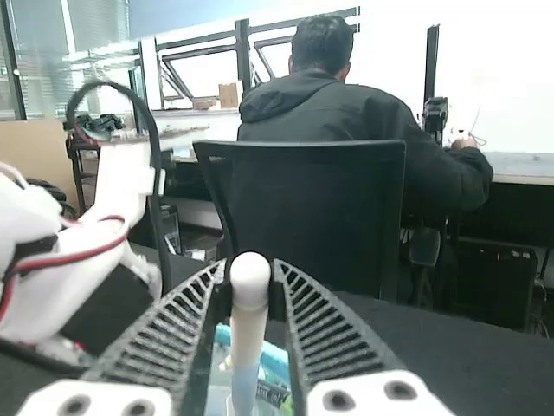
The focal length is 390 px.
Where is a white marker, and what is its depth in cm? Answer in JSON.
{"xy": [249, 304], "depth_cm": 12.6}
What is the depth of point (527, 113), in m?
1.65
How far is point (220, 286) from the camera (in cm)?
11.4
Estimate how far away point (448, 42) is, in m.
1.71
